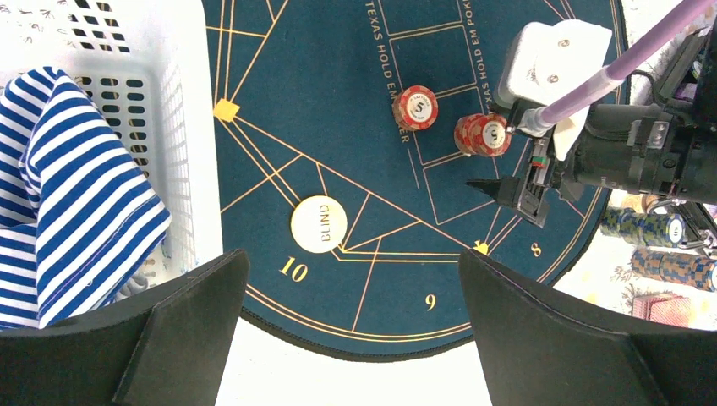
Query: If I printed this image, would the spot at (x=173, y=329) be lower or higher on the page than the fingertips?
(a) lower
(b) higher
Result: (a)
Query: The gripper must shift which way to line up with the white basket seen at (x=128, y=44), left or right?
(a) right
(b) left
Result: (b)
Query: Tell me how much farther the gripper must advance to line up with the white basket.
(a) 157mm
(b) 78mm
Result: (a)
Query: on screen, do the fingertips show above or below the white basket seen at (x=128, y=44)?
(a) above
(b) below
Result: (b)
